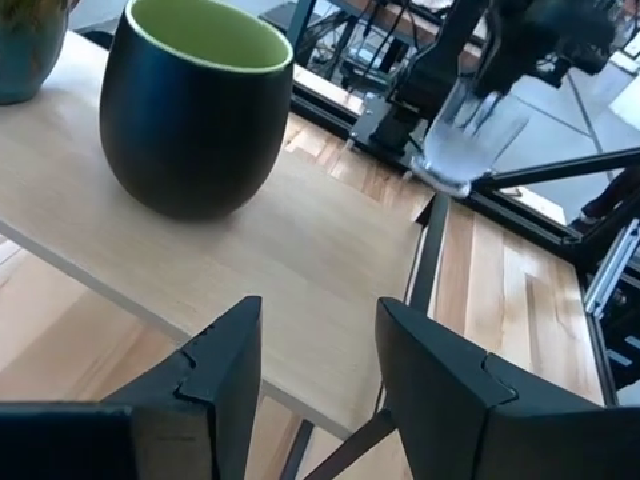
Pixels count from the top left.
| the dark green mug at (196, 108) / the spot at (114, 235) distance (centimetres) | 9.1 |
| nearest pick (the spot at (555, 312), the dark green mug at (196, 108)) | dark green mug at (196, 108) |
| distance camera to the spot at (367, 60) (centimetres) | 280.8 |
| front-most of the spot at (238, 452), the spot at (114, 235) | spot at (238, 452) |
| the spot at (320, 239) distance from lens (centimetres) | 30.2 |
